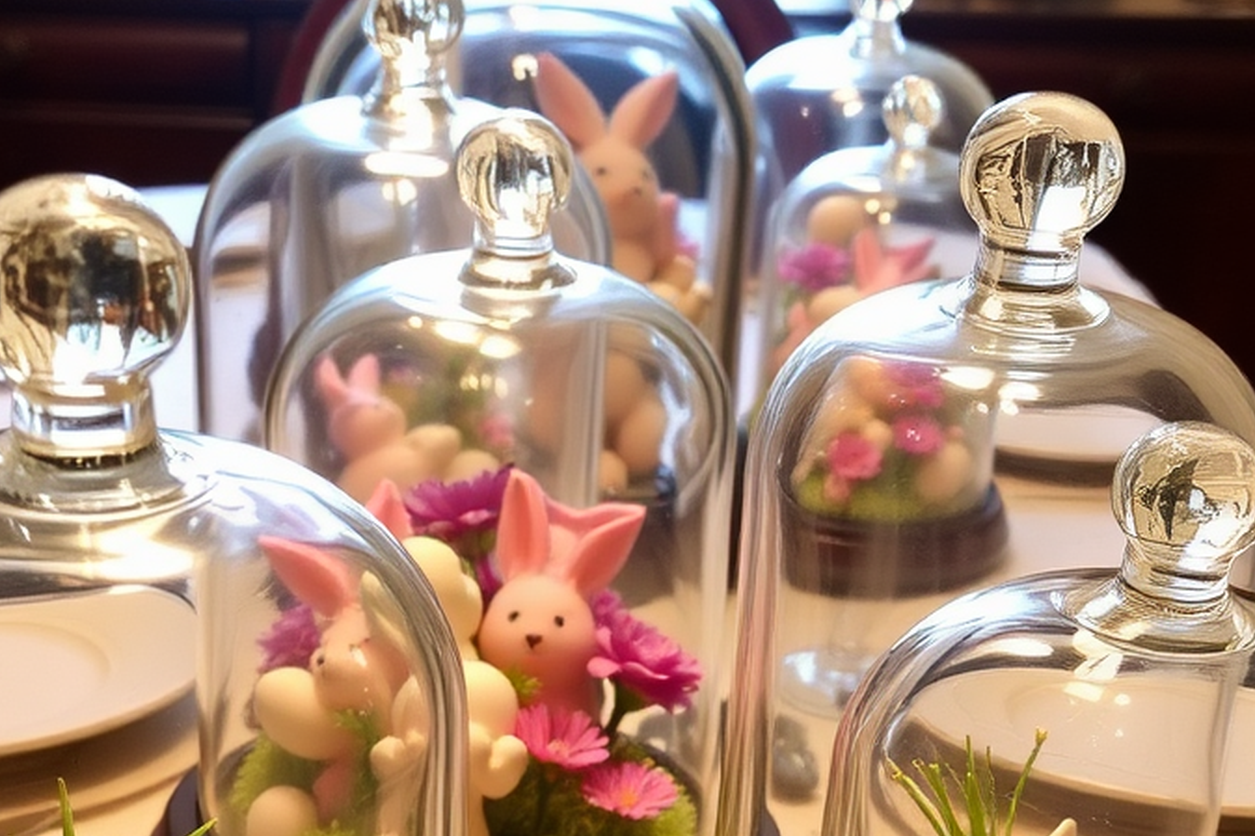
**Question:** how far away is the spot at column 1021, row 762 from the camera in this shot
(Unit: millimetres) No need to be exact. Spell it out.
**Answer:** eight hundred seventy-nine millimetres

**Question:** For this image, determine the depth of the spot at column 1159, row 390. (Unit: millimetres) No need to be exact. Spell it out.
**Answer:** nine hundred thirty-two millimetres

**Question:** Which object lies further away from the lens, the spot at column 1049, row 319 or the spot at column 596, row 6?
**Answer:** the spot at column 596, row 6

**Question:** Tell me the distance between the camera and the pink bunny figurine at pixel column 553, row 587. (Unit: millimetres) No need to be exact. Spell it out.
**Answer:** nine hundred fifty-four millimetres

